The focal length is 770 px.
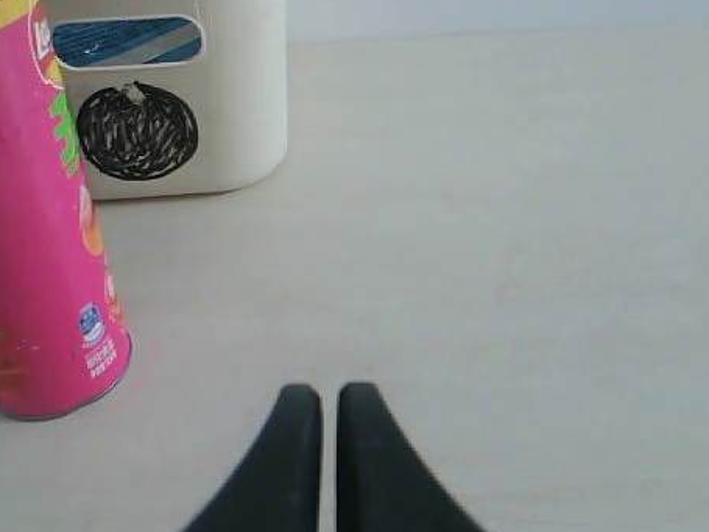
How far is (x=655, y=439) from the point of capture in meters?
0.322

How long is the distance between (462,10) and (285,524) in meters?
0.615

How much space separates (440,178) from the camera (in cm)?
47.7

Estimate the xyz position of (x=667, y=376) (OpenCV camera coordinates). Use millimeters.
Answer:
(138, 49, 348)

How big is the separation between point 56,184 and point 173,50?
0.506ft

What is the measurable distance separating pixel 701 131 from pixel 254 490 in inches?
19.75

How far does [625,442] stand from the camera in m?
0.321

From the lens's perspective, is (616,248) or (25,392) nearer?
(25,392)

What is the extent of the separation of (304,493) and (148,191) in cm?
39.8

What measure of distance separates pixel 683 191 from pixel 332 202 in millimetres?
207

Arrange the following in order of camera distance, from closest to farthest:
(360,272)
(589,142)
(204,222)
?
1. (360,272)
2. (204,222)
3. (589,142)

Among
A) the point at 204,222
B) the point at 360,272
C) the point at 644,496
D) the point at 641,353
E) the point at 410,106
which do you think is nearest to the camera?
the point at 644,496

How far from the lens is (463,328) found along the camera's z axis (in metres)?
0.373

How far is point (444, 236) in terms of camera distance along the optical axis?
16.95 inches

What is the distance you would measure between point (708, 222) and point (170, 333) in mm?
298

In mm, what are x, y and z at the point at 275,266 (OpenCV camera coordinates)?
(-43, 0, 415)

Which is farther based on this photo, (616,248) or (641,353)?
(616,248)

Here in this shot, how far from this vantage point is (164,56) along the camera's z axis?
408 mm

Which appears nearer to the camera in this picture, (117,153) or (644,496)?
(644,496)

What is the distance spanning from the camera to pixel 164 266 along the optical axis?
0.418 m

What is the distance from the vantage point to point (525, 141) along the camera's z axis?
1.672 ft

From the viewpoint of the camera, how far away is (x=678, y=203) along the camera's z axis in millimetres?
450

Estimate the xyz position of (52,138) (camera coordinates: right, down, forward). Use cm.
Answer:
(-10.8, -4.6, 27.2)
